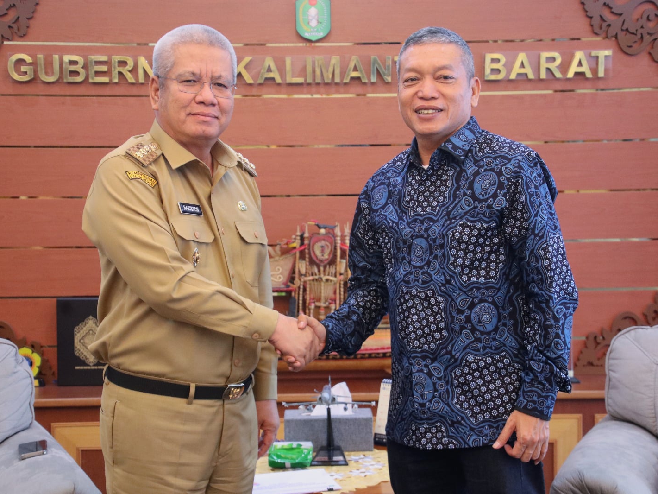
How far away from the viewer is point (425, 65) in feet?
5.57

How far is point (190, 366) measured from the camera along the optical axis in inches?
68.0

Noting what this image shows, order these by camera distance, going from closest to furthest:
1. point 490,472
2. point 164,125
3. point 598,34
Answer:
point 490,472 → point 164,125 → point 598,34

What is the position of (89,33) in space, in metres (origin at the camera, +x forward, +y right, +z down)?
(3.40, -1.24, -1.10)

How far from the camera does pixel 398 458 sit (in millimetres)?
1721

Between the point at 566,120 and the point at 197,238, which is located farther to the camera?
the point at 566,120

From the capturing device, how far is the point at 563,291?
1556 millimetres

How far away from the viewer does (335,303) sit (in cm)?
326

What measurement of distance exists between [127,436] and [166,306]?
0.37 m

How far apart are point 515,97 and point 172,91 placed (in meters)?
2.23

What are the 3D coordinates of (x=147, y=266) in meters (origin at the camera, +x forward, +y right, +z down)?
(1.65, -0.46, 0.05)

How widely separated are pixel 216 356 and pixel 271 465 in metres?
0.66

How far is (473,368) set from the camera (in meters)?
1.60

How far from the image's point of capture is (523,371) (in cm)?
160

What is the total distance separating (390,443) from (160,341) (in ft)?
2.19

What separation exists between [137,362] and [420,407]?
2.44 ft

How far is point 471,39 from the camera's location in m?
3.46

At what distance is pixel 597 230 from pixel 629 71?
0.85 m

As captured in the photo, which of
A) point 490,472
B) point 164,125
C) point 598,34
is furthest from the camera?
point 598,34

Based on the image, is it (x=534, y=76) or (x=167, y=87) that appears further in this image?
(x=534, y=76)

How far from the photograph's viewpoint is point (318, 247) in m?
3.25

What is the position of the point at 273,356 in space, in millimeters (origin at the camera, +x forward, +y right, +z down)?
(2055, -172, 341)

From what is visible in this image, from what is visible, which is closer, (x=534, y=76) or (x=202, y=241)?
(x=202, y=241)
